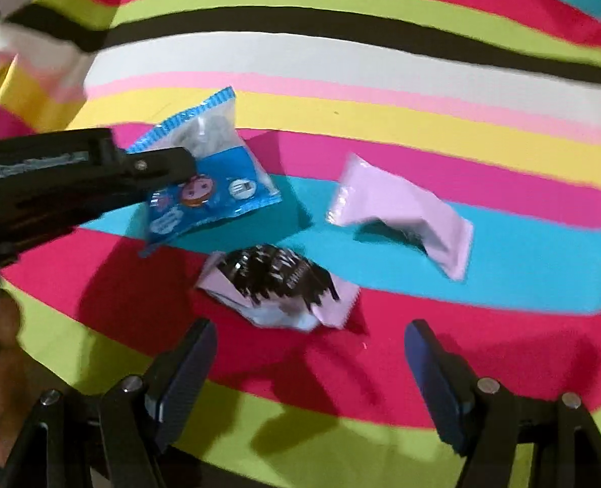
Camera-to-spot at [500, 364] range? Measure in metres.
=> 0.12 m
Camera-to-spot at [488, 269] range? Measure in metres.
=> 0.15 m
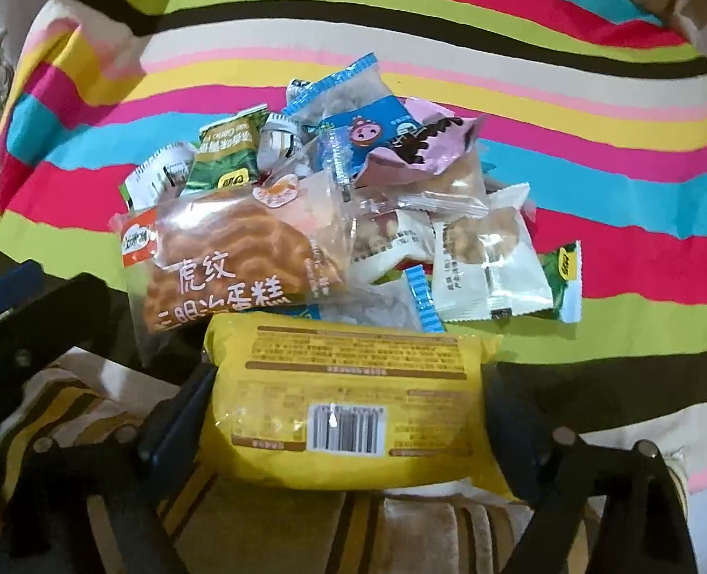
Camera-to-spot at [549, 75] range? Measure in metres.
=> 0.27 m
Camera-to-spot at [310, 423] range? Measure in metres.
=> 0.08 m
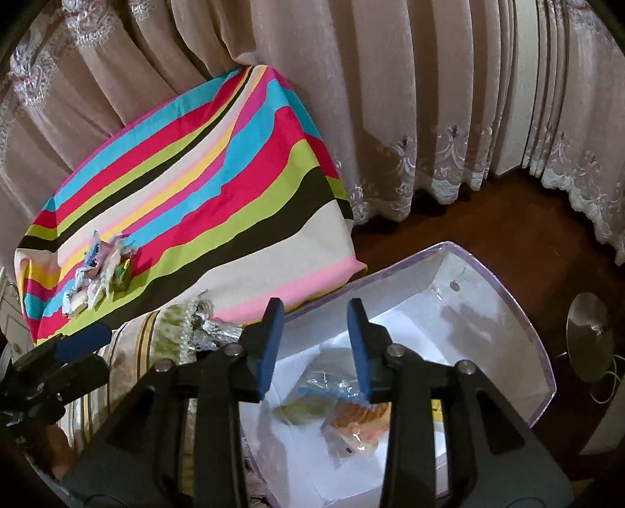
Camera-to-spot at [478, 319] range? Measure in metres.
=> 0.26 m
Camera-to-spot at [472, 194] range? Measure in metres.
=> 1.05 m
